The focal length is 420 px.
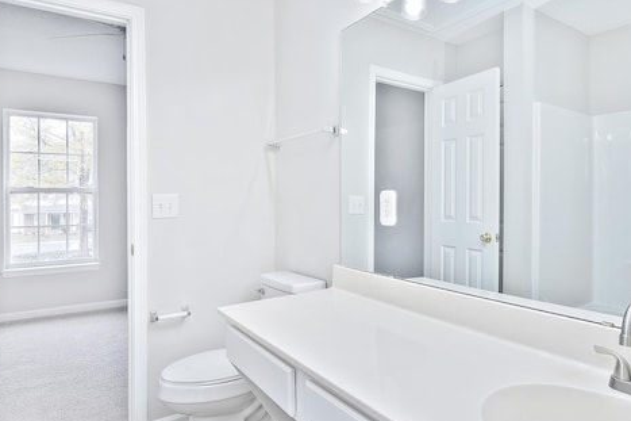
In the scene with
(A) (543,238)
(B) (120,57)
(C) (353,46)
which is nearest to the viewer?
(A) (543,238)

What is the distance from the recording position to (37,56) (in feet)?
12.5

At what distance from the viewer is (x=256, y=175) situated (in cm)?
245

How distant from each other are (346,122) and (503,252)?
938mm

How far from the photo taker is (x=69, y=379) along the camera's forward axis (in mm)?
2896

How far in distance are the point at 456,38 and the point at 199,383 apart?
162cm

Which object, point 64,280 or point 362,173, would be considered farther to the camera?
point 64,280

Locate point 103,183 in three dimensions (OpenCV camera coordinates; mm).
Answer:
(-2209, -289, 4632)

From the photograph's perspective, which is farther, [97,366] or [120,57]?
[120,57]

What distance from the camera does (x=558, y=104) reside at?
3.56 ft

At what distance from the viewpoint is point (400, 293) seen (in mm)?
1517

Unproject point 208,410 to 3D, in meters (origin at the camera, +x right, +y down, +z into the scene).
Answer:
(-0.42, 0.80, 1.76)

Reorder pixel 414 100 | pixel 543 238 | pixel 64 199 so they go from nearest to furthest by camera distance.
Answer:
pixel 543 238 → pixel 414 100 → pixel 64 199

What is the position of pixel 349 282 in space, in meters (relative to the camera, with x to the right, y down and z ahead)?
(0.15, 0.30, 1.80)

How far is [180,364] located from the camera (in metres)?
1.95

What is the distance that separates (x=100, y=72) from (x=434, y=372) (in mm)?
4408

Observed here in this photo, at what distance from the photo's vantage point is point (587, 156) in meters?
1.01

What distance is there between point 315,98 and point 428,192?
0.88m

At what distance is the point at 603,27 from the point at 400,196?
0.87 meters

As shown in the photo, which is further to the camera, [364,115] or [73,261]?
[73,261]

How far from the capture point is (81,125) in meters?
4.52

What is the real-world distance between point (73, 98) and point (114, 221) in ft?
4.27

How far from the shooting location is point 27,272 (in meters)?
4.27
